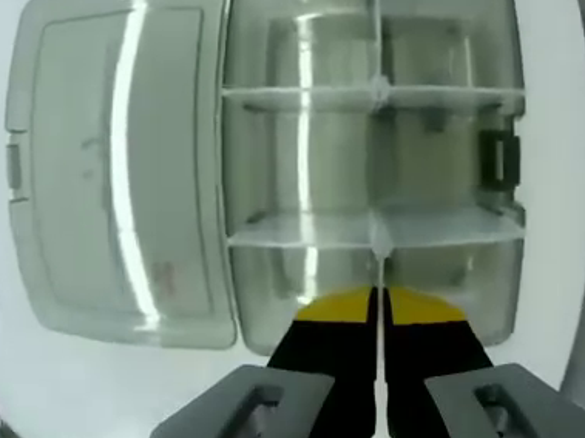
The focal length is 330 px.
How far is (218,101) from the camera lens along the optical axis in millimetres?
125

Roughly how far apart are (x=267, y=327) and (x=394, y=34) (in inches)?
6.05

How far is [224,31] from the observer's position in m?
0.114

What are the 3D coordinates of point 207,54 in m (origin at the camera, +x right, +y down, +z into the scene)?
(-0.039, -0.066, 0.124)

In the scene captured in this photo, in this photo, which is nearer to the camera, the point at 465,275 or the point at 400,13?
the point at 400,13

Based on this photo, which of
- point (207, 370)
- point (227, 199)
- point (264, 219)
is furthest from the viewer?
point (207, 370)

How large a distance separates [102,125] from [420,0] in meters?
0.155

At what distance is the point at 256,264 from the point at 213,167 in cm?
4.8

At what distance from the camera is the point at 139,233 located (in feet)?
0.458

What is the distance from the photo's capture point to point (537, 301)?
0.511ft

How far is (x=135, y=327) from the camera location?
5.63 inches

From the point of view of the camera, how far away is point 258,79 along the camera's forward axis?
0.471ft

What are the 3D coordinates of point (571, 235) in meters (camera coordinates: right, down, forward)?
(0.161, 0.020, 0.143)

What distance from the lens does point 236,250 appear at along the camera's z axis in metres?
0.132

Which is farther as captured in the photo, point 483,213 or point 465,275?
point 465,275

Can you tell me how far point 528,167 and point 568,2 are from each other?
11.3 centimetres

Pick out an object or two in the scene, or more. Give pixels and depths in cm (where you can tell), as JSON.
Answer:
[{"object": "thin clear divider", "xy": [374, 247]}, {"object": "box", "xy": [374, 148], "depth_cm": 15.3}]

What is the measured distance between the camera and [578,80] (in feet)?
0.401
